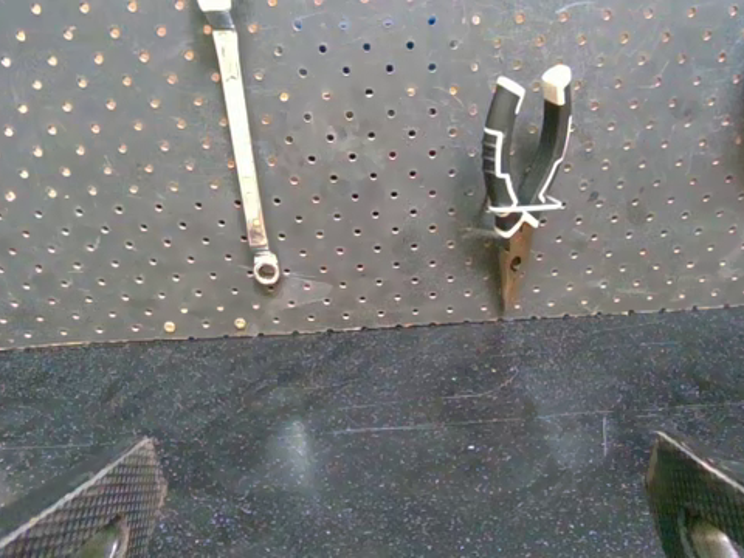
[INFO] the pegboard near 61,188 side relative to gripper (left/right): left
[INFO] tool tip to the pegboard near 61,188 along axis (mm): 230
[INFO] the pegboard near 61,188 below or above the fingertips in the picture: above
